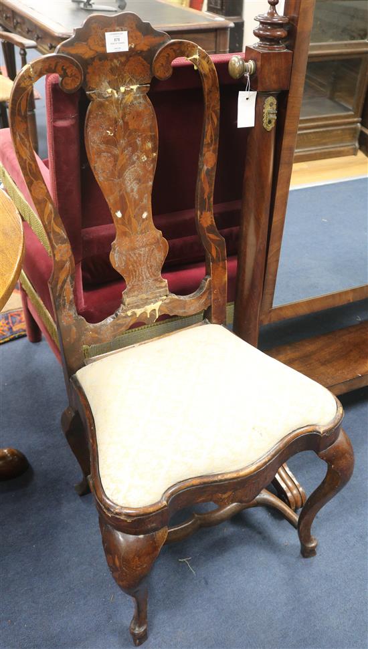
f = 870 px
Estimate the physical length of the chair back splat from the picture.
64 centimeters
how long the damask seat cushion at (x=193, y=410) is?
47 centimeters
